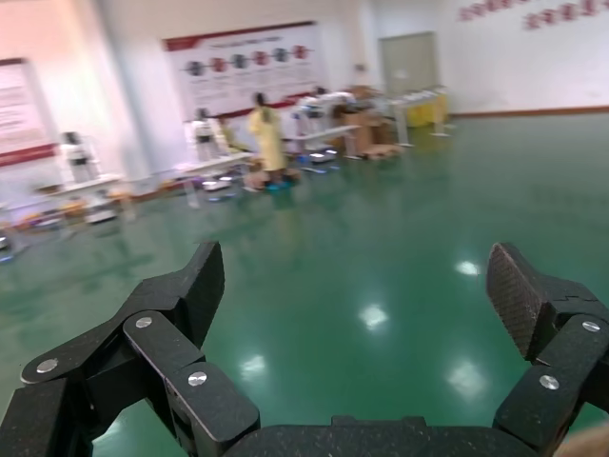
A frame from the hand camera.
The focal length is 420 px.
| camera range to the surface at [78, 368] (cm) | 9.7 |
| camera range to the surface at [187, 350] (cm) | 9.7 |
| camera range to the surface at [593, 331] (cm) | 9.6 |
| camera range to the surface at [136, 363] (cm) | 10.5 |
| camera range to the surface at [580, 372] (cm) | 8.4 |
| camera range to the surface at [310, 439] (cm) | 6.8 |
